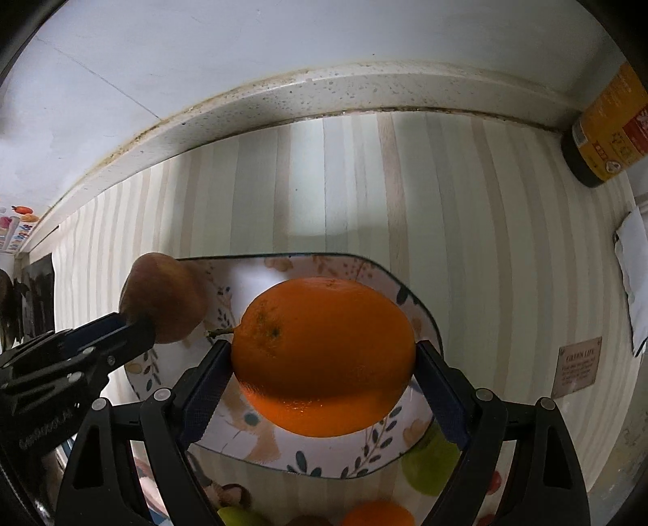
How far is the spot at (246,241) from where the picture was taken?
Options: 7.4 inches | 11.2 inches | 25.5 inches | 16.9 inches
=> 7.4 inches
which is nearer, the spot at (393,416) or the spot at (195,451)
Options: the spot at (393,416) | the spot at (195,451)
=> the spot at (393,416)
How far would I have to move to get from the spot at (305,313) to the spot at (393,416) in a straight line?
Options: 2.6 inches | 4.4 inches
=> 4.4 inches
